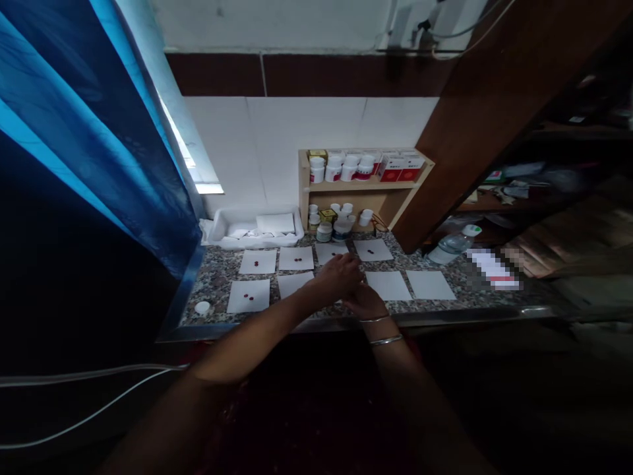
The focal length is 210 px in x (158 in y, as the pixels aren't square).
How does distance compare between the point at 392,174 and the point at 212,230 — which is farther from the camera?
the point at 212,230

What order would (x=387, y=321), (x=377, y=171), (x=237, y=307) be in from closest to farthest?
(x=387, y=321) → (x=237, y=307) → (x=377, y=171)

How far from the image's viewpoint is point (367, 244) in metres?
0.661

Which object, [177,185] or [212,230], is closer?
[177,185]

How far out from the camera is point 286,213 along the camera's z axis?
2.271 feet

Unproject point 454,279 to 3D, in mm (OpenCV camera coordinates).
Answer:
(367, 150, 585)

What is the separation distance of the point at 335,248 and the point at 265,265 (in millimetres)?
216

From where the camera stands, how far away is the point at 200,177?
0.636 meters

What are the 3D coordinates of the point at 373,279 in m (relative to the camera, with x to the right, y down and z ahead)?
(0.148, 0.146, 0.562)

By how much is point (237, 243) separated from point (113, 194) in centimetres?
31.8

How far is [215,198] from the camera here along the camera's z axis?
628 mm

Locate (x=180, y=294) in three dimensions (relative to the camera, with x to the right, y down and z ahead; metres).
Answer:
(-0.340, 0.188, 0.504)

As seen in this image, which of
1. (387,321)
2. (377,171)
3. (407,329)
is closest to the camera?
(387,321)

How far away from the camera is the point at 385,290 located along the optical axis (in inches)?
21.26

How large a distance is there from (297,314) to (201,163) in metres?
0.617

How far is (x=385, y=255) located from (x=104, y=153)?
74.2 centimetres

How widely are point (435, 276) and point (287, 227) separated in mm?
454

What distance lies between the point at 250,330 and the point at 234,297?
0.251m

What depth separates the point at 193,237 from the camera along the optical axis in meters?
0.726

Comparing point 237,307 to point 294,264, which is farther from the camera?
point 294,264

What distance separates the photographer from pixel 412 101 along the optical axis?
45.8cm

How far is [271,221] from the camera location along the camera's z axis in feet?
2.196

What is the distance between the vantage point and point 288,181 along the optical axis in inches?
24.02
